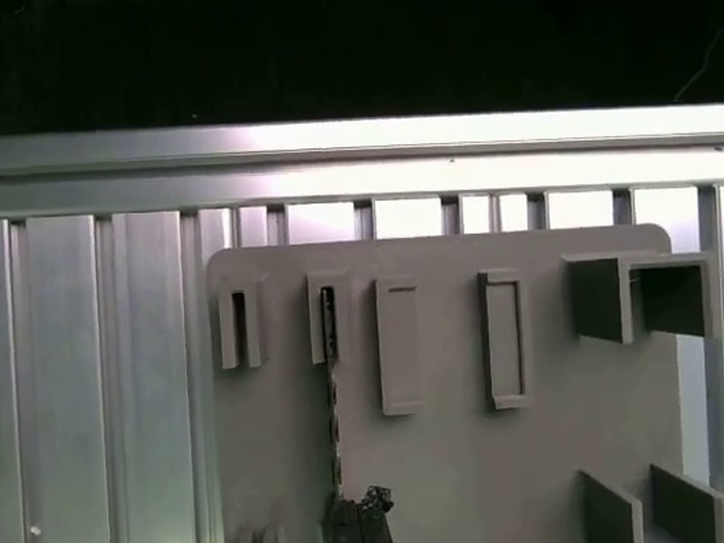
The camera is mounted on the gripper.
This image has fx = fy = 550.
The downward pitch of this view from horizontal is 84°.
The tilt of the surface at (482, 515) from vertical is 88°.
